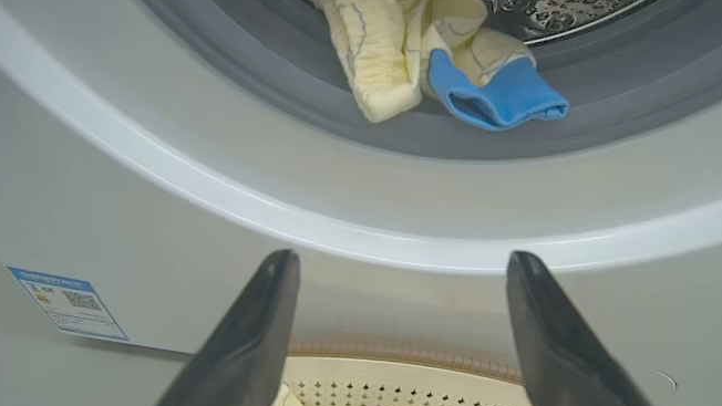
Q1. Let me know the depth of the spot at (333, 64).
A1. ~26.7 centimeters.

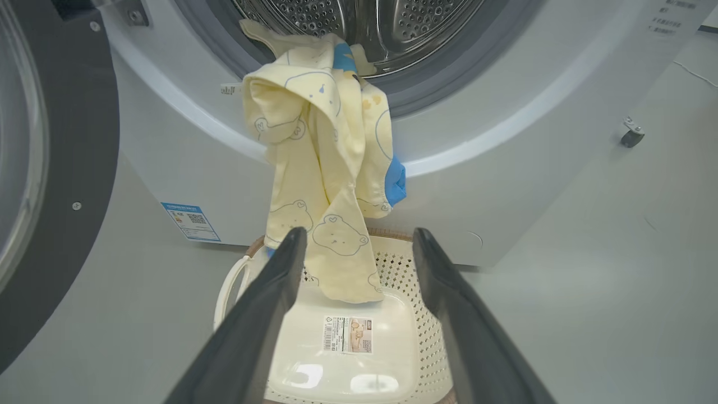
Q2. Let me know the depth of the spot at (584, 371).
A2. ~42.0 centimeters.

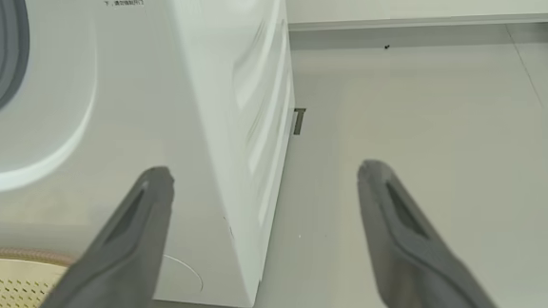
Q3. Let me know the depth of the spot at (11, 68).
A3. ~39.9 centimeters.

